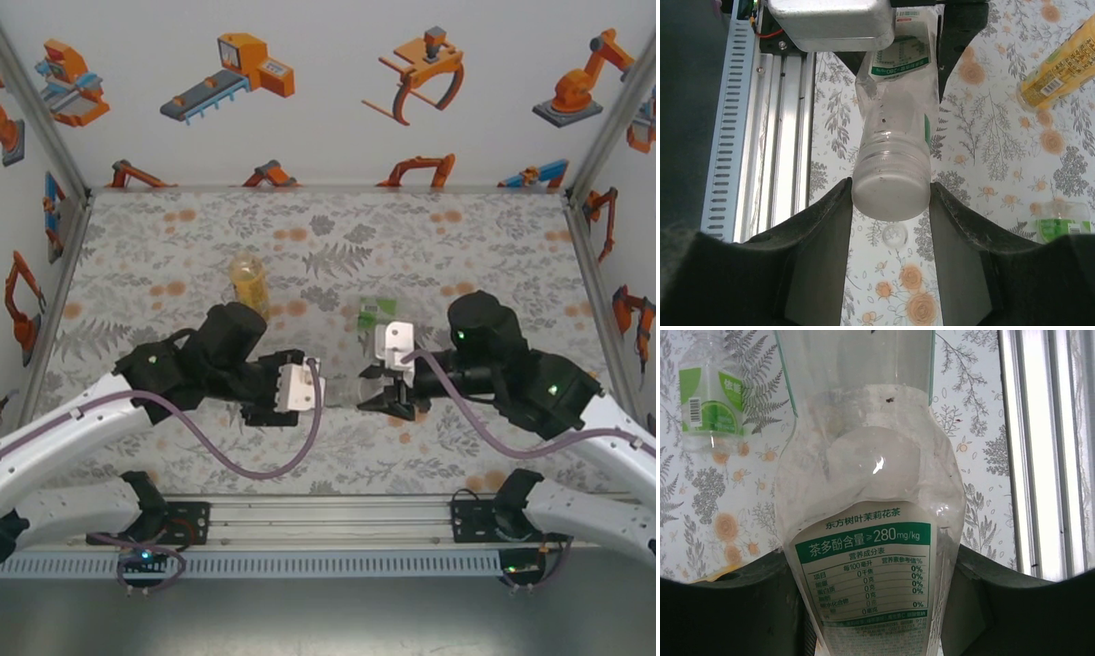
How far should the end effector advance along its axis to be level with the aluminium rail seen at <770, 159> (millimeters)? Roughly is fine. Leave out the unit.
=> 164
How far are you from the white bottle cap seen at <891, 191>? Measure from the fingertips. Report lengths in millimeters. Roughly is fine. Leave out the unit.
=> 16
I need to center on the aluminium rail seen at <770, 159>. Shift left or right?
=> left
